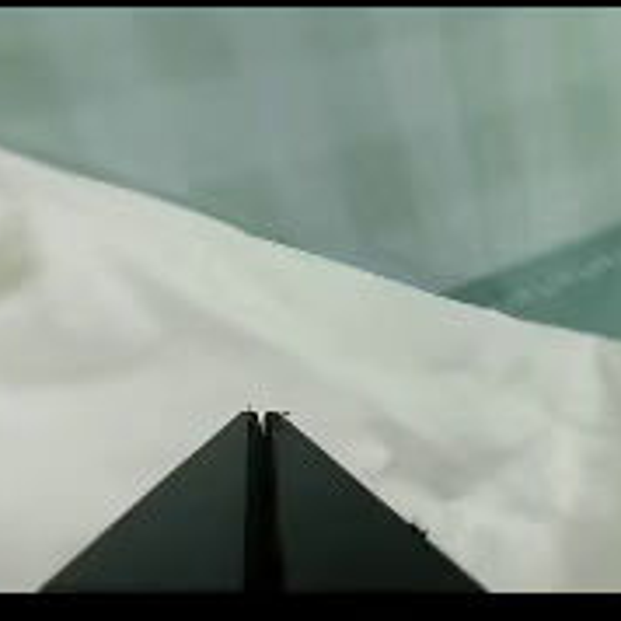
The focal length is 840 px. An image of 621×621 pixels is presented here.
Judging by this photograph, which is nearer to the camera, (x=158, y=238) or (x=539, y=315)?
(x=158, y=238)

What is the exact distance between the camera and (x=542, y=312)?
0.485 metres

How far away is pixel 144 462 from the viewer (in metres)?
0.358

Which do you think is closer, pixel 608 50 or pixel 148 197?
pixel 148 197

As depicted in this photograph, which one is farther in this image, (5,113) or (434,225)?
(434,225)

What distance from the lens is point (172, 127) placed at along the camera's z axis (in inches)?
13.59

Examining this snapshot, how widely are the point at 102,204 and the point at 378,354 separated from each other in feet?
0.524

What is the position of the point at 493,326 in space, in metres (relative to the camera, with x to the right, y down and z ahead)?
(0.100, 0.009, 0.464)

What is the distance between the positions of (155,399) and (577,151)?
282 mm

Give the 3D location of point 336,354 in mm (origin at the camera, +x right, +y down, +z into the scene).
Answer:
(13, 21, 407)

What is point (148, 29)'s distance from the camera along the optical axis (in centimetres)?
33.1

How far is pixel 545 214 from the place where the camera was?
0.476m

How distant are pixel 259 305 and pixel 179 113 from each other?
9.2cm

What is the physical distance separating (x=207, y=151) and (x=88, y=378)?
0.354ft

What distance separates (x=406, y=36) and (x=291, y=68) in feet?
0.223

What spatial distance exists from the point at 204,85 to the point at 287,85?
0.042 metres

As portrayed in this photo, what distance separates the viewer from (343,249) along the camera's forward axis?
0.404m

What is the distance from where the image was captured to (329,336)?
1.326 feet

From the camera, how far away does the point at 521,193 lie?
18.24 inches

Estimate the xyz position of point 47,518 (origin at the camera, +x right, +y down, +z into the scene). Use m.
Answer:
(-0.107, 0.085, 0.337)

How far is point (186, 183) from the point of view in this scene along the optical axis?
1.160 feet
